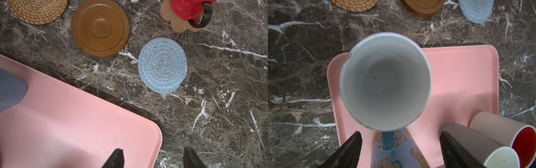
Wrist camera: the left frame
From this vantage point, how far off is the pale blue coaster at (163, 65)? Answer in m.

Roughly 0.262m from the viewpoint.

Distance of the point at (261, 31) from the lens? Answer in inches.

Its depth is about 10.4in.

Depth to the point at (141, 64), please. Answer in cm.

It's 26.4cm away.

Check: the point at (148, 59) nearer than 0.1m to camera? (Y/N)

N

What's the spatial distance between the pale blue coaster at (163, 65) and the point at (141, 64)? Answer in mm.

approx 43mm

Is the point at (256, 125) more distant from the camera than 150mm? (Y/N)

Y

